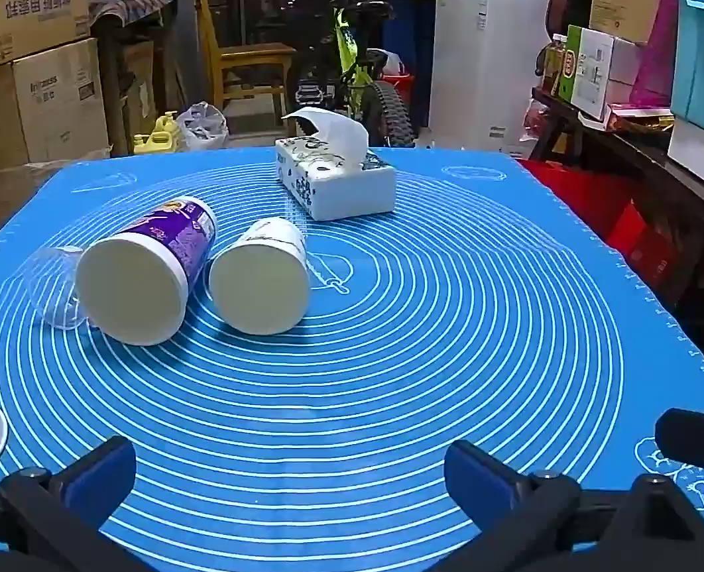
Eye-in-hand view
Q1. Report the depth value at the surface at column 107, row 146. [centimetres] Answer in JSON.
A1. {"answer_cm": 131}

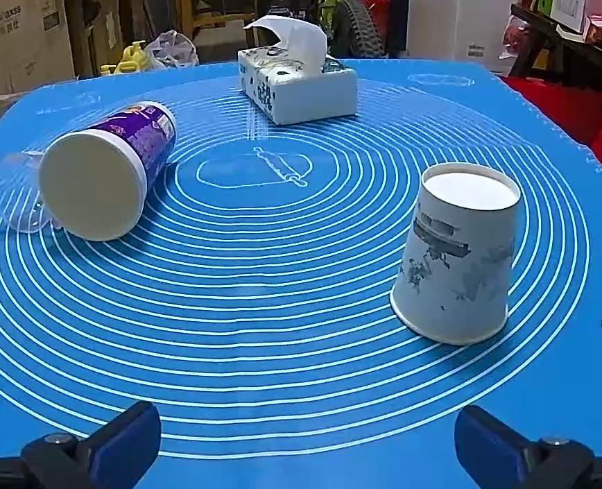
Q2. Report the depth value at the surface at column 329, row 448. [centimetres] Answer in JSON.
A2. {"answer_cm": 22}

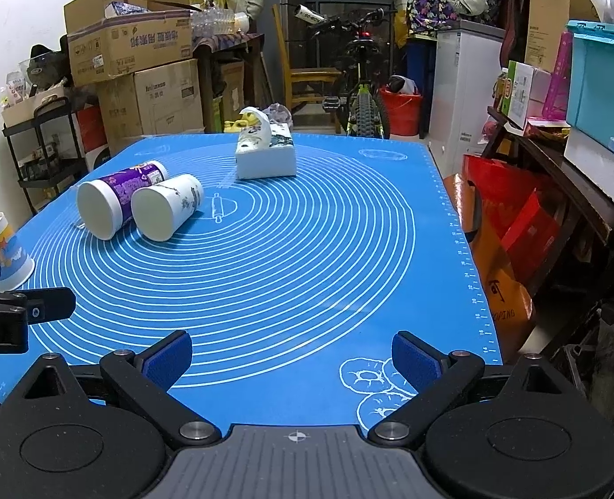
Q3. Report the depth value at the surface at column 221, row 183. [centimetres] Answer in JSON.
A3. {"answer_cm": 50}

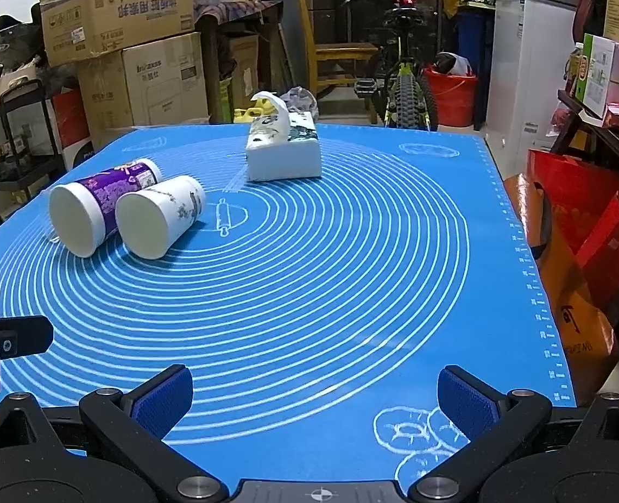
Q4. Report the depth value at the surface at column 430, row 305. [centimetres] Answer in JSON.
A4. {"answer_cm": 30}

